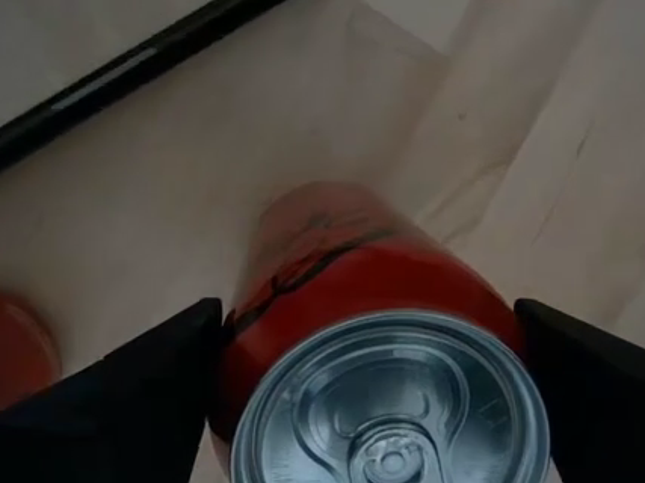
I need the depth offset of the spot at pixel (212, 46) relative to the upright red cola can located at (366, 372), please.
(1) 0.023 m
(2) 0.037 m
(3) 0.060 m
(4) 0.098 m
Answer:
(4) 0.098 m
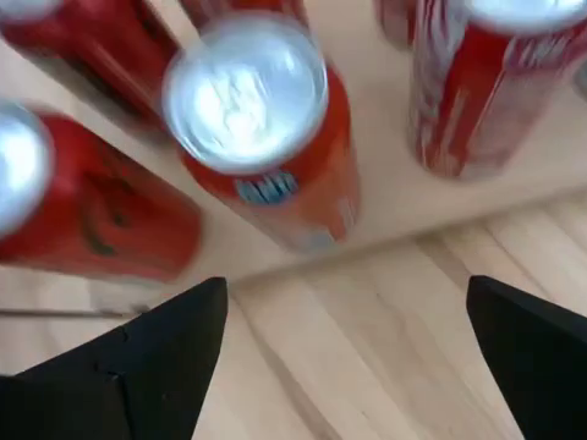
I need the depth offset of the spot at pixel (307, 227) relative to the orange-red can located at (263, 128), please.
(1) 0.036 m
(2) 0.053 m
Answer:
(2) 0.053 m
